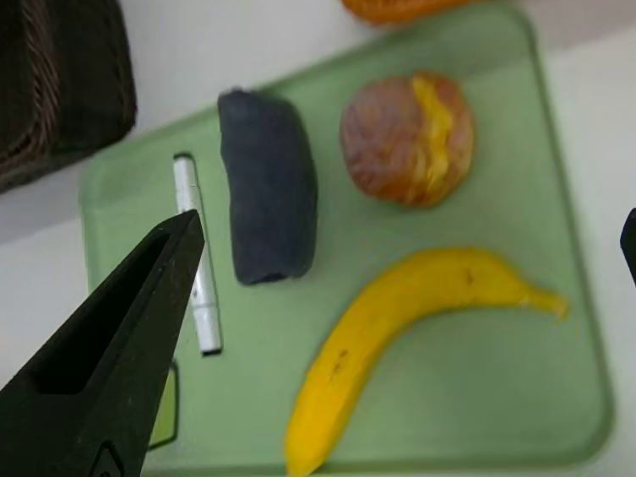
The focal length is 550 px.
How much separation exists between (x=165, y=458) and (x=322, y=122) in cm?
28.4

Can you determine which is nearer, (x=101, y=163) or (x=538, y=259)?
(x=538, y=259)

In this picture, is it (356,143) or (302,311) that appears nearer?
(356,143)

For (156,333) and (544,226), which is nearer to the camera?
(156,333)

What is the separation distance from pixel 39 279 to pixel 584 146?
476 millimetres

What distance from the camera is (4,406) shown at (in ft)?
0.239

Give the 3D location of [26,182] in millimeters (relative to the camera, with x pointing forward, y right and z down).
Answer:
(541, -274, -52)

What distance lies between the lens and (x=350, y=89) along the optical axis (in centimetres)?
36.8

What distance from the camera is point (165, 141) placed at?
1.476 feet

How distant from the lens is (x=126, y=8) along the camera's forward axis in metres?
0.486

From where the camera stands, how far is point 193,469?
1.370 ft

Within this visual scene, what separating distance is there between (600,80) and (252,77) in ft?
0.783

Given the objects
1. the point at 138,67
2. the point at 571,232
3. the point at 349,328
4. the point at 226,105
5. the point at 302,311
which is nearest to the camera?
the point at 571,232

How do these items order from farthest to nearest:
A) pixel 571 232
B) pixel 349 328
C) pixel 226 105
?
1. pixel 226 105
2. pixel 349 328
3. pixel 571 232

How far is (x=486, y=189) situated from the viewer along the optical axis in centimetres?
31.7

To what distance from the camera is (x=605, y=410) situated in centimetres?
27.7

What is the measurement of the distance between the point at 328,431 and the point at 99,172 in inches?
11.90

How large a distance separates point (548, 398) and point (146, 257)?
261 millimetres

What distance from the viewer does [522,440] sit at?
0.298m

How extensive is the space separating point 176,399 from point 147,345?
1.194 ft

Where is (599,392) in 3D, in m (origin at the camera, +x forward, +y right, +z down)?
(0.279, 0.150, 0.083)

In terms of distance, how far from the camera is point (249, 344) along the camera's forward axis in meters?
0.398

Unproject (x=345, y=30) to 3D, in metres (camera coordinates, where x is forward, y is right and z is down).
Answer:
(0.374, 0.020, -0.141)
